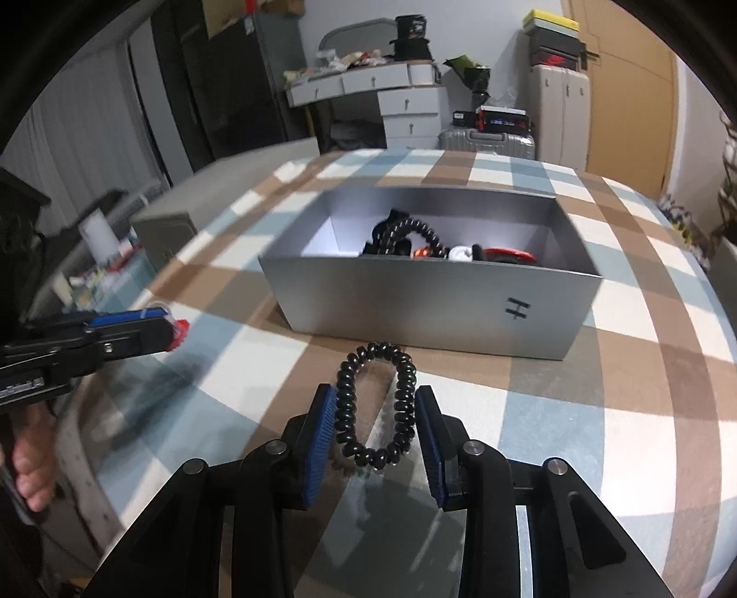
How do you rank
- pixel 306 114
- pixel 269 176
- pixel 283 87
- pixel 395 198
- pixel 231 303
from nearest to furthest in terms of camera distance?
pixel 395 198 → pixel 231 303 → pixel 269 176 → pixel 283 87 → pixel 306 114

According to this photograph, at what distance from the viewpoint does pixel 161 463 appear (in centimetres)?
12.8

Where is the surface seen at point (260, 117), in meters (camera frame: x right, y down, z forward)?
(-0.797, -1.390, 1.468)

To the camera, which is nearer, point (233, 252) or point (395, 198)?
point (395, 198)

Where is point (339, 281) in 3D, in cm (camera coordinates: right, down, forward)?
(-1.9, -2.0, 14.4)

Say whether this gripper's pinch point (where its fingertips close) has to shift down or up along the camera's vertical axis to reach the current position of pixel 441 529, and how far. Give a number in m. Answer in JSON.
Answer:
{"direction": "down", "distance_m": 0.055}

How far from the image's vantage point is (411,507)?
107 mm

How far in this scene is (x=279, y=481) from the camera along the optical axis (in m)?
0.066

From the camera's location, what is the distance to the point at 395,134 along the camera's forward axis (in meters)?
1.384

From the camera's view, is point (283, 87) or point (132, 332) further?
point (283, 87)

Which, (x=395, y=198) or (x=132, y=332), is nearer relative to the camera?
(x=132, y=332)

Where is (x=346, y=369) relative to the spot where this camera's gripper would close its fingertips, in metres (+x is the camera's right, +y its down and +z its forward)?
(-0.015, -0.013, 0.005)

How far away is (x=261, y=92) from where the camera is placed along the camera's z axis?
1302 millimetres

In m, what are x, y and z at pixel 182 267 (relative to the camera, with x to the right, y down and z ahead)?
(-0.253, -0.069, 0.304)

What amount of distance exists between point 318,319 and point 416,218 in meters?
0.106

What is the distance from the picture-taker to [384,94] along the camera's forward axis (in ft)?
3.911

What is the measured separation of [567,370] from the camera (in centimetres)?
13.9

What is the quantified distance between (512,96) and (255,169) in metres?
1.463

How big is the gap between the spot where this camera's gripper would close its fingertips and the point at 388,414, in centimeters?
1.8

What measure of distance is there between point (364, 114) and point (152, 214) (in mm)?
1803

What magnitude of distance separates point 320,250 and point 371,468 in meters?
0.161

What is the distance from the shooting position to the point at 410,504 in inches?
4.24

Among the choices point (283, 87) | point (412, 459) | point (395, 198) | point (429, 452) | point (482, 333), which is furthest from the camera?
point (283, 87)

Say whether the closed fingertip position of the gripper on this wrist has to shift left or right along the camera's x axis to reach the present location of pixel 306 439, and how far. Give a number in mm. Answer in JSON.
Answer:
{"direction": "left", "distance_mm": 23}

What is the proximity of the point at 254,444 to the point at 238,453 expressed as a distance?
1.2 cm

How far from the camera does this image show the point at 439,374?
0.504 ft

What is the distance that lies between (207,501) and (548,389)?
0.530 feet
